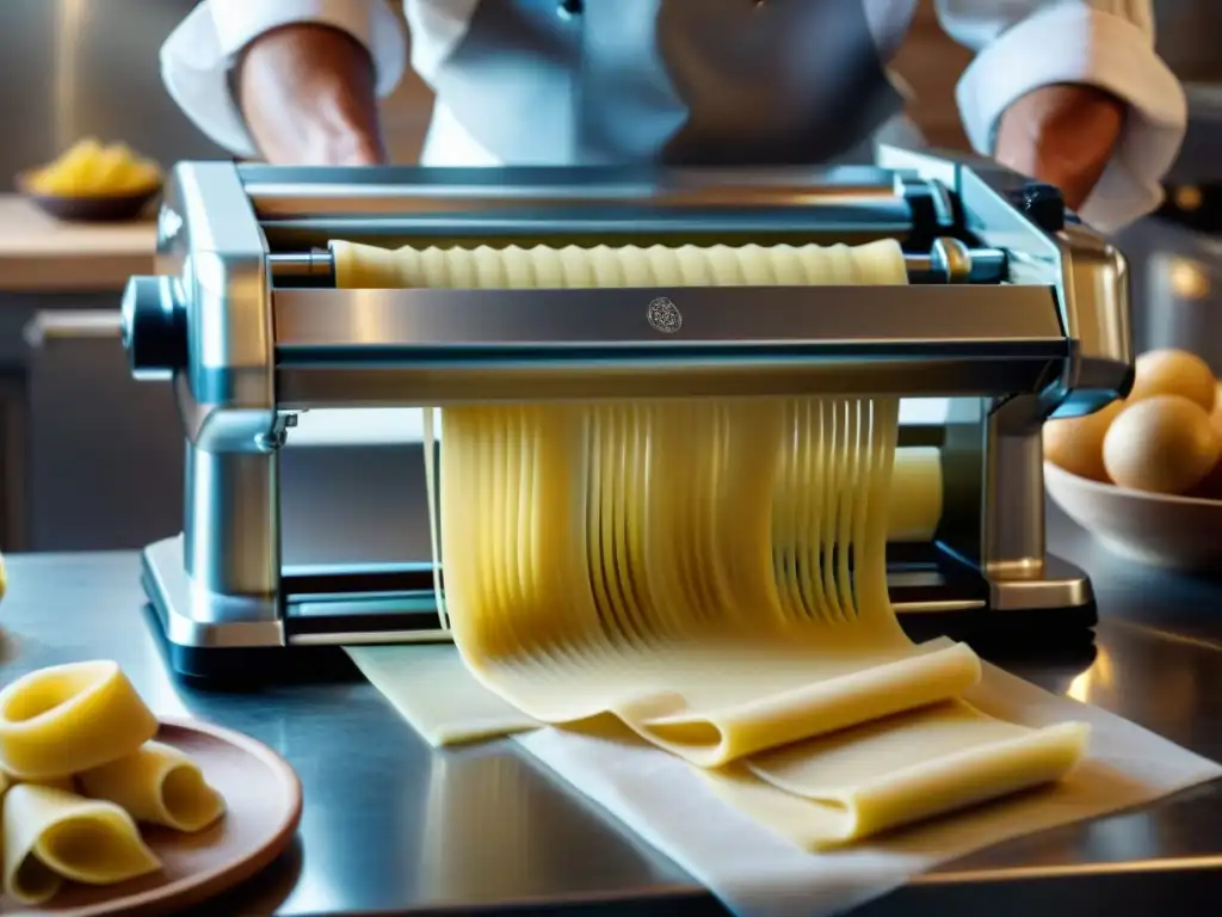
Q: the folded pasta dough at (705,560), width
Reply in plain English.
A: The folded pasta dough at (705,560): about 17.7 centimeters.
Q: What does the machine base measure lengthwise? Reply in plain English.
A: Approximately 25.8 centimeters.
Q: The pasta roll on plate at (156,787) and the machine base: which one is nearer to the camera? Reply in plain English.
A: It looks like the pasta roll on plate is nearer.
